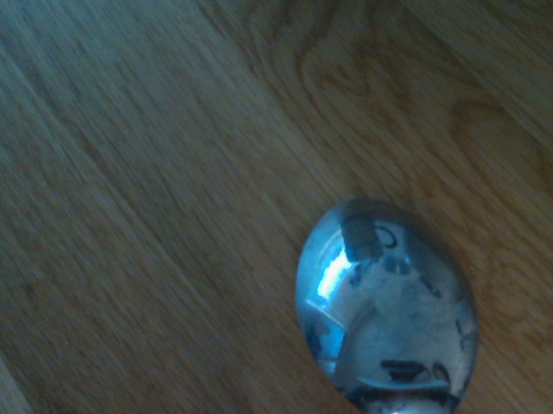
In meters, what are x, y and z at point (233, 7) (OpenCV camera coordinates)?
(-0.014, -0.064, 0.207)

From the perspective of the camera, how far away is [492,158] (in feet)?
0.618

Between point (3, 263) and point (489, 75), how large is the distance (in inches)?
6.05

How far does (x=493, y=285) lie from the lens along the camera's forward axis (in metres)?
0.177

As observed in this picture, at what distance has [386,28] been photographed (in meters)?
0.203

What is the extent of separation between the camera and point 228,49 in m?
0.203

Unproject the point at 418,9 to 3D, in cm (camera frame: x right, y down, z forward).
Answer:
(4.5, -6.3, 20.5)

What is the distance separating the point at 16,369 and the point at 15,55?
0.097m

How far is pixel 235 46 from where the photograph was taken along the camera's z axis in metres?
0.203

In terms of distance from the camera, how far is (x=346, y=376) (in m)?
0.156

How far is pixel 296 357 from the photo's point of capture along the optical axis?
17.3cm

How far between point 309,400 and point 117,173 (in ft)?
0.282

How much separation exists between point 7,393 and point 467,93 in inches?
6.14

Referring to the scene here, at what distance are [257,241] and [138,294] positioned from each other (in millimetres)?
36

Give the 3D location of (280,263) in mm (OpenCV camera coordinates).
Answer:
(1, 16, 181)

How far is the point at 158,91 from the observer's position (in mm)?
199

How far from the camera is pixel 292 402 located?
170 millimetres

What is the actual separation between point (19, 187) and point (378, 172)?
0.106 metres
